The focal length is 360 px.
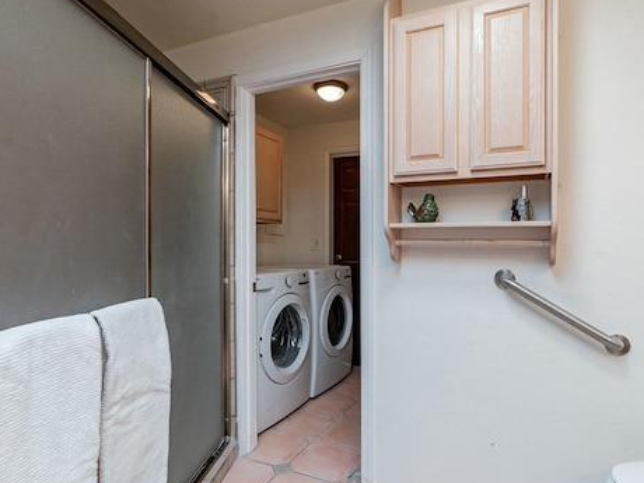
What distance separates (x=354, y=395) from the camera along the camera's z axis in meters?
2.72

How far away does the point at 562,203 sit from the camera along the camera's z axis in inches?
50.4

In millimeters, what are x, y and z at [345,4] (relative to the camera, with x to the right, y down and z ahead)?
(117, -1112, 1669)

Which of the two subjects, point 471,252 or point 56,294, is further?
point 471,252

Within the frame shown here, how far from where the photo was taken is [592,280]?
1236 mm

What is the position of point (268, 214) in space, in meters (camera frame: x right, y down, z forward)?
(-0.42, -0.22, 2.96)

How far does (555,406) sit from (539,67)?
49.2 inches

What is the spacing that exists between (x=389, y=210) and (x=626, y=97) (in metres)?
0.94

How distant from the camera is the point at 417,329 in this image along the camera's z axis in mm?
1530

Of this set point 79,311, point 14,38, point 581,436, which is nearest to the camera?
point 14,38

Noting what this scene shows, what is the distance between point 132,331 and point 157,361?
0.15 meters

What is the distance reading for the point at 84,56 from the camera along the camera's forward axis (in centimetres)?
106

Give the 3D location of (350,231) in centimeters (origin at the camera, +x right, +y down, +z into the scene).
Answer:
(30, -10, 345)

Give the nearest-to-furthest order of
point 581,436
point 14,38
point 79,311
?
1. point 14,38
2. point 79,311
3. point 581,436

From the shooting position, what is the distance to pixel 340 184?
11.5 feet

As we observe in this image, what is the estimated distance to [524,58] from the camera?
3.96ft

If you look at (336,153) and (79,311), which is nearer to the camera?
(79,311)

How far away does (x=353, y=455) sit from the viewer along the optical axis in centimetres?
192

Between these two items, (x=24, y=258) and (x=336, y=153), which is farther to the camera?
(x=336, y=153)

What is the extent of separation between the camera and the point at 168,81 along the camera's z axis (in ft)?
4.79

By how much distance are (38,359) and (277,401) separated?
5.64 ft

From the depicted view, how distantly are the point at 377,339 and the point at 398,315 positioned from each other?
0.15 meters

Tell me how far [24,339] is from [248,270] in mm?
1213
